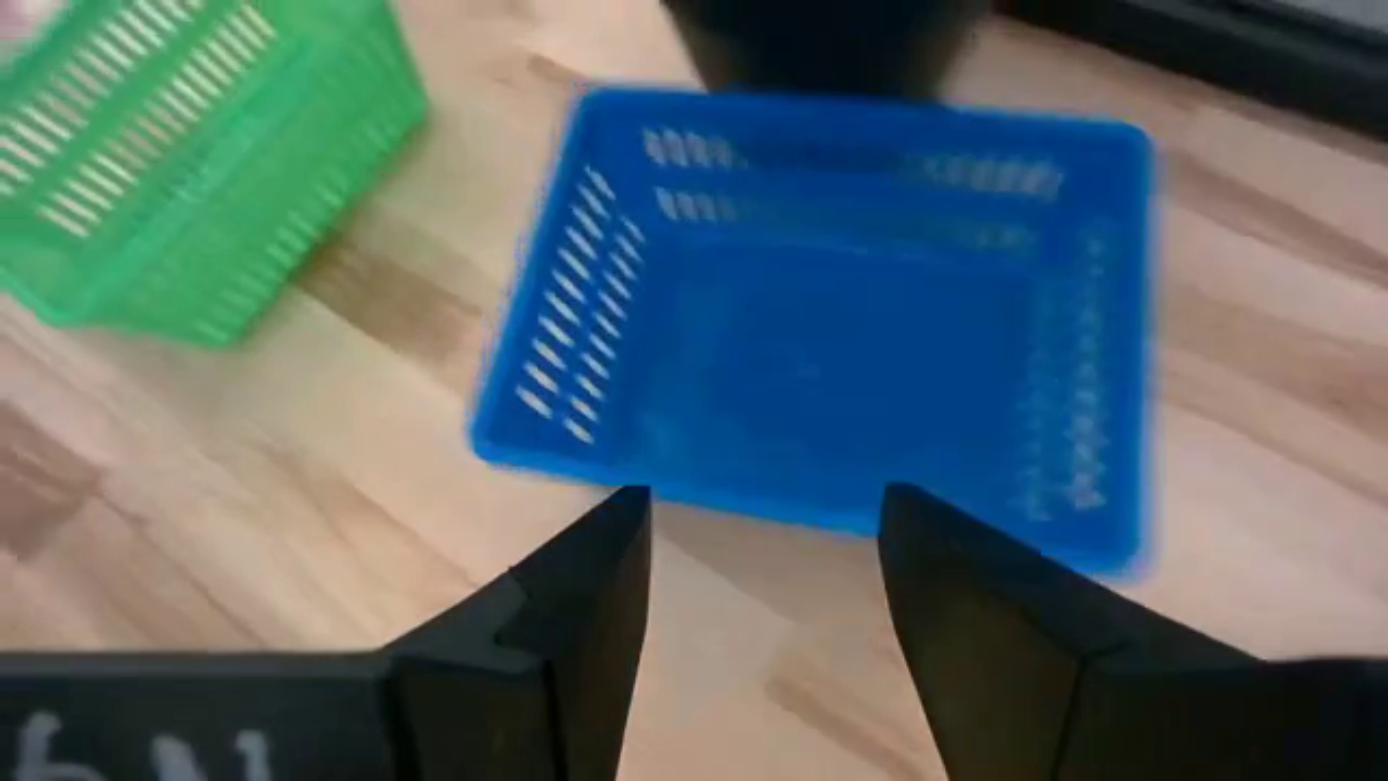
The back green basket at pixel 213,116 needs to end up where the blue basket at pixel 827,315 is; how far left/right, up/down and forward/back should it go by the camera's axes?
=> Right: 26.1 cm / down: 9.8 cm / back: 7.5 cm.
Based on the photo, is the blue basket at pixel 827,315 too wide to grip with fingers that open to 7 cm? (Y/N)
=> Y.
